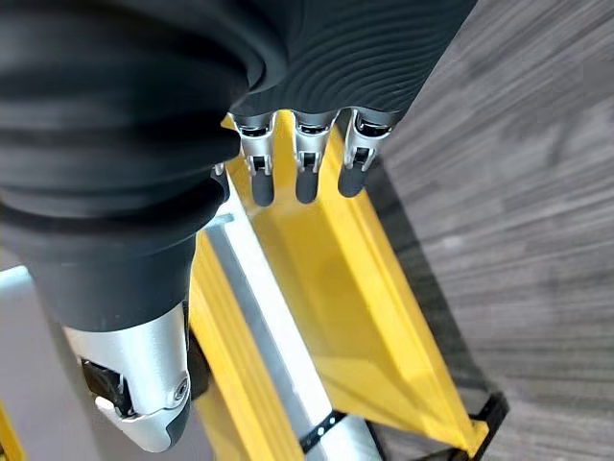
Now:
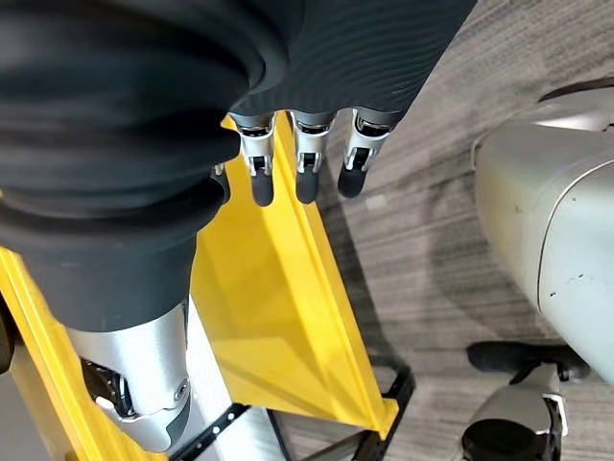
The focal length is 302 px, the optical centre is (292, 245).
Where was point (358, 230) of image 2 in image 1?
[438, 265]
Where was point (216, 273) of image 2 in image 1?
[313, 303]
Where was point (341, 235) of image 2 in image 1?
[421, 269]
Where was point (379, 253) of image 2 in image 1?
[461, 285]
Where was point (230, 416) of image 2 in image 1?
[332, 420]
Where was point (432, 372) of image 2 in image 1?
[525, 398]
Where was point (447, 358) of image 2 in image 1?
[540, 386]
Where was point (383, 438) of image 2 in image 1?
[471, 456]
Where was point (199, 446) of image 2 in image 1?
[308, 443]
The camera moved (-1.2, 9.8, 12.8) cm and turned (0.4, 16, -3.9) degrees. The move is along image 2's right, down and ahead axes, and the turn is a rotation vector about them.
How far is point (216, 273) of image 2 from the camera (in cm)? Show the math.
In image 1: (313, 303)
Lens distortion: small
With the camera's turn undone = (313, 303) rotated by (-0.4, -16, 3.9) degrees = (223, 305)
Disparity in y = 305 - 273 = 32 px
Pixels from centre = 305 - 245 = 60 px
Depth = (focal length * move down - pixels from centre * move ahead) / disparity = (302 * 9.8 - 60 * 12.8) / 32 = (2959.6 - 768) / 32 = 2191.6 / 32 = 68.5 cm
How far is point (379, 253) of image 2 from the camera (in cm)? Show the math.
In image 1: (461, 285)
Lens distortion: small
With the camera's turn undone = (461, 285) rotated by (-0.4, -16, 3.9) degrees = (360, 290)
Disparity in y = 290 - 253 = 37 px
Pixels from centre = 290 - 245 = 45 px
Depth = (focal length * move down - pixels from centre * move ahead) / disparity = (302 * 9.8 - 45 * 12.8) / 37 = (2959.6 - 576) / 37 = 2383.6 / 37 = 64.4 cm
